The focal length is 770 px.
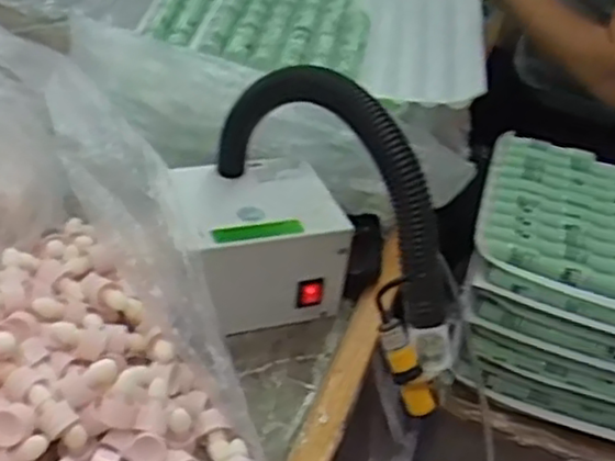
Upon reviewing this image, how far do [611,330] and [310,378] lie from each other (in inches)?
13.96

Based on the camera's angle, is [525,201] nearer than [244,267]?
No

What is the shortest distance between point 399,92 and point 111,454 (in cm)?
98.6

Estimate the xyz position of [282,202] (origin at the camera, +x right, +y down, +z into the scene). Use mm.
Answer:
(-22, -25, 692)

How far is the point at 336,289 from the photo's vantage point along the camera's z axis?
711 millimetres

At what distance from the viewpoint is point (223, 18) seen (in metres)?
0.872

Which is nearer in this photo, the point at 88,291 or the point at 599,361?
the point at 88,291

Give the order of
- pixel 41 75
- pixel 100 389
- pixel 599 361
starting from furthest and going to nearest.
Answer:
pixel 599 361
pixel 41 75
pixel 100 389

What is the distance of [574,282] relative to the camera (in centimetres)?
81.9

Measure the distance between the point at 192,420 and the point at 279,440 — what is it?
0.069 metres

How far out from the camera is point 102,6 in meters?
0.849

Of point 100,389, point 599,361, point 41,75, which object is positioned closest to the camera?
point 100,389

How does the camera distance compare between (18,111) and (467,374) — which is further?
(467,374)

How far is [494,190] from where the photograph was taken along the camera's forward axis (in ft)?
3.150

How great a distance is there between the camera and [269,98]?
61.3 cm

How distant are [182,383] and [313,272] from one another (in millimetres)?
154

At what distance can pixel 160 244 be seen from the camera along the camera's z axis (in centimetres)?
58.4

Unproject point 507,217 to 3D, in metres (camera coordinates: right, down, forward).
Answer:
(0.229, -0.014, 0.887)

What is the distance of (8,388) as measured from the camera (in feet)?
1.800

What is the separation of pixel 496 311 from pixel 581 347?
0.325ft

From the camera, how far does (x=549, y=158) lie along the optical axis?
40.48 inches

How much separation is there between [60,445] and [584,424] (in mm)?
619

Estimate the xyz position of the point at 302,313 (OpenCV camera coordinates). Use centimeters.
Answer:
(-0.5, 7.7, 71.2)
